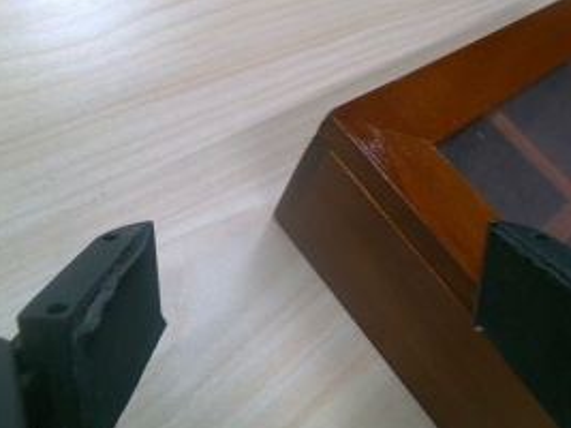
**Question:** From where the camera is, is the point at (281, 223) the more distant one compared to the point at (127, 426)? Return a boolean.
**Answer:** true

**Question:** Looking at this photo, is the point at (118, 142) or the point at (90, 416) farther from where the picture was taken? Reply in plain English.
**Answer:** Comparing how far the point at (118, 142) and the point at (90, 416) are from the camera, the farther is the point at (118, 142).

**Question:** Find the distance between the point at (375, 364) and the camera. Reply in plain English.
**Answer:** In this image, the depth of the point at (375, 364) is roughly 16.5 centimeters.

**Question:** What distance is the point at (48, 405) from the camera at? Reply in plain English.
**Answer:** The point at (48, 405) has a depth from the camera of 6.5 centimeters.

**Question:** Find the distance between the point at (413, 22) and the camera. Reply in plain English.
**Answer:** Seen from the camera, the point at (413, 22) lies at a depth of 27.3 centimeters.

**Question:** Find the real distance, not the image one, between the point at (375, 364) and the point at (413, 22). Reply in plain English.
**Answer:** The Euclidean distance from the point at (375, 364) to the point at (413, 22) measures 20.1 centimeters.

